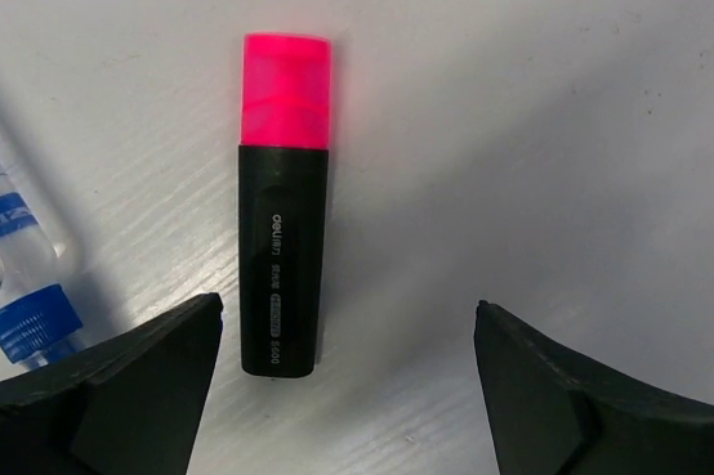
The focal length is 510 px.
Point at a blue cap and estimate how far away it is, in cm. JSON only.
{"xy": [39, 319], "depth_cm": 14.9}
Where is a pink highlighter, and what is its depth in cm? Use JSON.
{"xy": [285, 98], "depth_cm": 14.6}
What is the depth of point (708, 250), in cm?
16.4
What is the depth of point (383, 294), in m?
0.169
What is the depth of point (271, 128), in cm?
14.7
